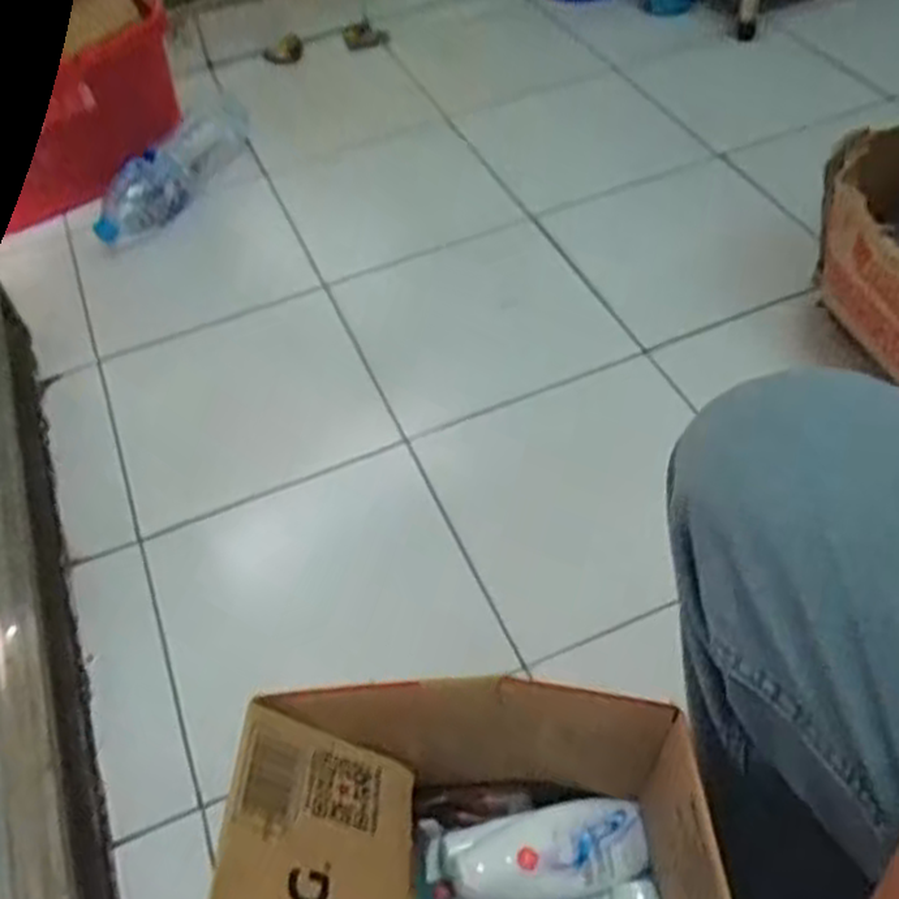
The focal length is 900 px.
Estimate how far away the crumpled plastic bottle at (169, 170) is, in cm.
135.6
